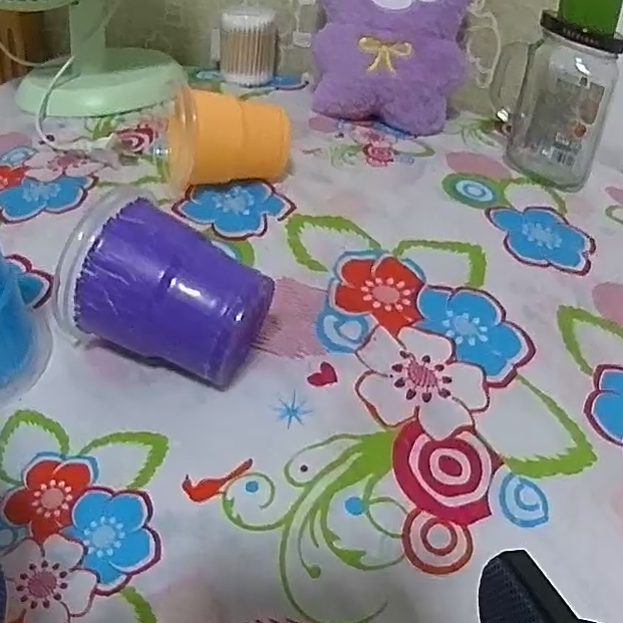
**If the robot turns its camera a little to the left, does the purple cup move toward the middle of the view?**
yes

**To push the purple cup off the nearer of the photo's left and right edges, which side of it do I poke, left or right?**
right

